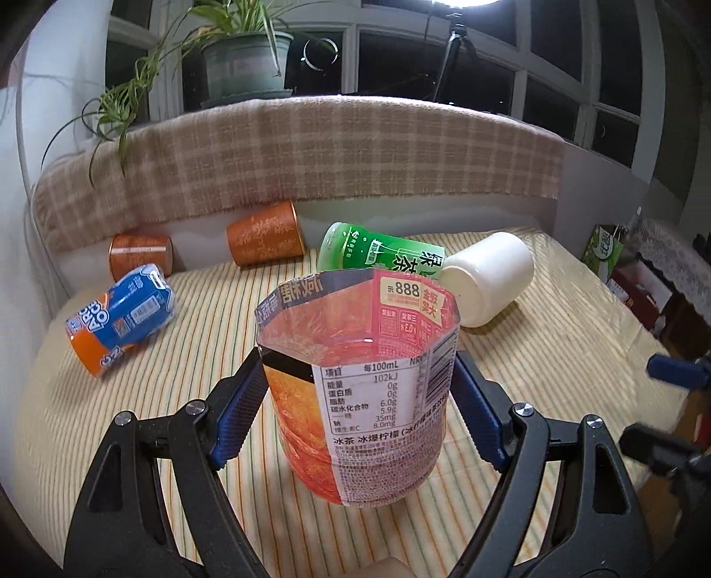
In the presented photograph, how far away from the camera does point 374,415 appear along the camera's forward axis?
0.226 feet

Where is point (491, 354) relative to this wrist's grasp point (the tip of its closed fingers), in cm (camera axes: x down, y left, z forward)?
(3.1, -12.2, 9.0)

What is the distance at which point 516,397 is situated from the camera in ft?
0.597

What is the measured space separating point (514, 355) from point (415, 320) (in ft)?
0.521

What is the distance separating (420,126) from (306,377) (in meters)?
0.339

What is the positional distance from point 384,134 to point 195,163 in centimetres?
23.1

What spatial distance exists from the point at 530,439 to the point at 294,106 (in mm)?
335

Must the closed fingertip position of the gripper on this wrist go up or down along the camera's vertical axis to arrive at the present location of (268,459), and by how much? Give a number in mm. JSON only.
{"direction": "down", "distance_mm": 82}

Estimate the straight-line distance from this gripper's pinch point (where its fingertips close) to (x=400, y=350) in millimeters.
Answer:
22

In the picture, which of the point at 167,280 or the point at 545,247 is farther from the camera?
the point at 545,247

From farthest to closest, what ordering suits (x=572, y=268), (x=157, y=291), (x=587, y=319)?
(x=572, y=268) > (x=587, y=319) > (x=157, y=291)

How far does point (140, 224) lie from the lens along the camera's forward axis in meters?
0.275

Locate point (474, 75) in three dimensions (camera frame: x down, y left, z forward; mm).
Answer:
(-966, -553, 923)

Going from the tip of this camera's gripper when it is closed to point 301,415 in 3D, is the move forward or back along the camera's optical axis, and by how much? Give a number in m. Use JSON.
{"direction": "back", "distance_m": 0.056}

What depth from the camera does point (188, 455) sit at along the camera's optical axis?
49mm

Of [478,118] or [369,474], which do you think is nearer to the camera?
[369,474]

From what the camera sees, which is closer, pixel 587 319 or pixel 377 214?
pixel 587 319

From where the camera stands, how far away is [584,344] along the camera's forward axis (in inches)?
8.53

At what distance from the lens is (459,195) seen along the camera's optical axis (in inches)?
15.09

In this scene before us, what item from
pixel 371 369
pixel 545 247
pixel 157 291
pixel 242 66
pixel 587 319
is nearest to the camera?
pixel 371 369

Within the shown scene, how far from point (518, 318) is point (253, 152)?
0.350 metres

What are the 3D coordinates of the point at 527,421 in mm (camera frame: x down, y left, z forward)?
(41, -50, 61)

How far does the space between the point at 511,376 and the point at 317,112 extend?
33.5 centimetres

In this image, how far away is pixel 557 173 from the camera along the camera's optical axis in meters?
0.391

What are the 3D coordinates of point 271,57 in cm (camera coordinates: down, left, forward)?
(-32.9, 12.4, 28.5)

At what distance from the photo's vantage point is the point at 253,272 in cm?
30.8

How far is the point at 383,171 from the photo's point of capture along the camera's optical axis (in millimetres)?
331
